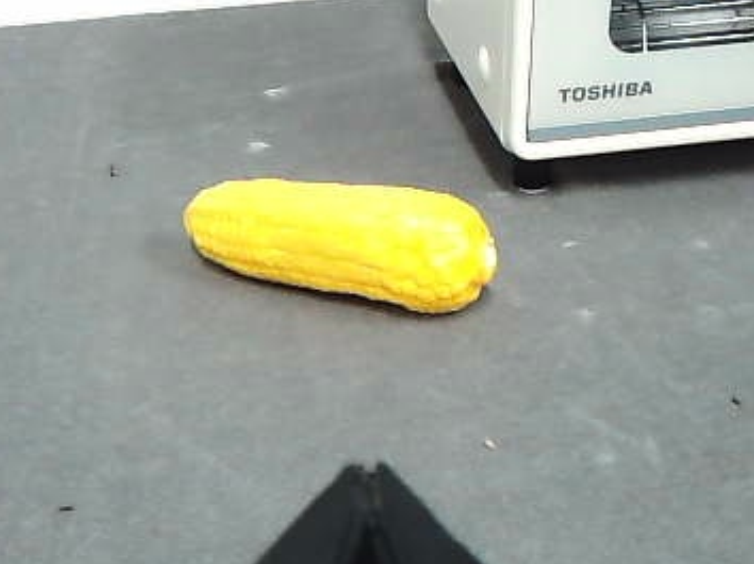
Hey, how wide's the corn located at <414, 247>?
Somewhere near 4.1 centimeters.
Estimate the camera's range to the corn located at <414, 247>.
Close to 35.1 centimeters.
